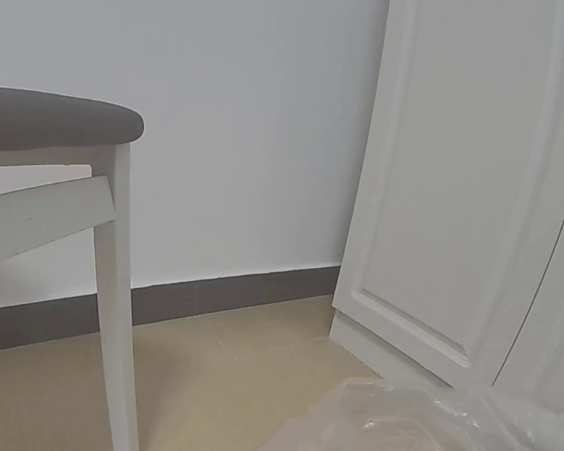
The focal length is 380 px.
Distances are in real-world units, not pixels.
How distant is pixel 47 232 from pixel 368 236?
651mm

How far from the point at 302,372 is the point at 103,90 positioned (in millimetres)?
664

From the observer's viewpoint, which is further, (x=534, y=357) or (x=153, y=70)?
(x=153, y=70)

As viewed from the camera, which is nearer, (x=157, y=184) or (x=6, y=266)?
(x=6, y=266)

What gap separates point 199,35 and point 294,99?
10.32 inches

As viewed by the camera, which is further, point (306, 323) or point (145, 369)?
point (306, 323)

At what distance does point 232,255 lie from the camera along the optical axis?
35.82 inches

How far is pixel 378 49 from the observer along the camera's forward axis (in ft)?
3.305

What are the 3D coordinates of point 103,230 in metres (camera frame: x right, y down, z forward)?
(-0.156, -0.002, 0.315)

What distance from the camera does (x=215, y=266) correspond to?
0.888 metres

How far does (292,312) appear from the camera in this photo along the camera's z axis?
3.266 feet

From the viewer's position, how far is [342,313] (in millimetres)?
851

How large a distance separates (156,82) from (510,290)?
71.1cm

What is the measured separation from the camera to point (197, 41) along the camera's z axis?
0.735 metres

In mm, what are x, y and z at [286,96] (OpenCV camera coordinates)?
(13, -298, 888)

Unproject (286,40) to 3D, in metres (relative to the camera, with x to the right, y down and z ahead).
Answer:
(0.017, -0.417, 0.850)

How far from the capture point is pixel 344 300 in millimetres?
834

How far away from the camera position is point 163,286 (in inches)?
32.08

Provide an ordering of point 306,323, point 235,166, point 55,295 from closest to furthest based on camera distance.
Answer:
point 55,295 < point 235,166 < point 306,323

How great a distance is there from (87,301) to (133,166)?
0.961 ft

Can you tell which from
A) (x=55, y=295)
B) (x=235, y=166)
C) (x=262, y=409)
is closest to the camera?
(x=262, y=409)

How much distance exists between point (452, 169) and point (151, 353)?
65.9 centimetres

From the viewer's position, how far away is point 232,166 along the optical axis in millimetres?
851
